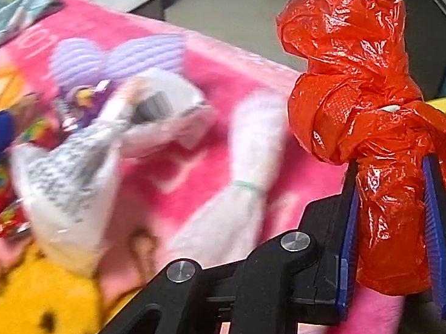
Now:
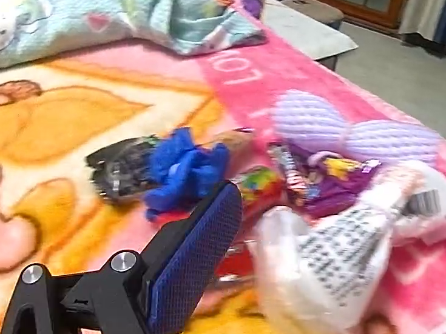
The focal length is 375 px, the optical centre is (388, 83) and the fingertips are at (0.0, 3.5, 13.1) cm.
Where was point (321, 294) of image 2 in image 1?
[56, 213]
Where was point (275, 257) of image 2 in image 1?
[20, 190]
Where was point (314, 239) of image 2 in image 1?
[40, 163]
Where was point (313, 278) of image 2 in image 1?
[44, 199]
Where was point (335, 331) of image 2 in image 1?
[84, 249]
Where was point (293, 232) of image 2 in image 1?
[25, 162]
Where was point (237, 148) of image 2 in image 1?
[23, 110]
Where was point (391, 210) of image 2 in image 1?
[117, 121]
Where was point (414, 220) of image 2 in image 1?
[151, 127]
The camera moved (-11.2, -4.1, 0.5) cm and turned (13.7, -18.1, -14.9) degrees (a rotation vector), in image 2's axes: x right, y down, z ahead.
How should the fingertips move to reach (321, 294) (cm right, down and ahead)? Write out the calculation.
Same point in image 1: (56, 213)
Lens distortion: too large to triangulate
Estimated depth ≈ 15.8 cm
Right of the camera ≈ -3.2 cm
Down from the camera ≈ 10.2 cm
Offset = (right, down, depth) - fingertips = (-3.2, 10.2, 15.8) - (0.0, 3.5, 13.1) = (-3.2, 6.7, 2.7) cm
Between the fingers? no
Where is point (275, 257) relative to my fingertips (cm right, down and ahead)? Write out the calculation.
Same point in image 1: (20, 190)
Lens distortion: too large to triangulate
Estimated depth ≈ 16.1 cm
Right of the camera ≈ -5.5 cm
Down from the camera ≈ 8.4 cm
Offset = (right, down, depth) - fingertips = (-5.5, 8.4, 16.1) - (0.0, 3.5, 13.1) = (-5.5, 4.9, 3.0) cm
Between the fingers? no
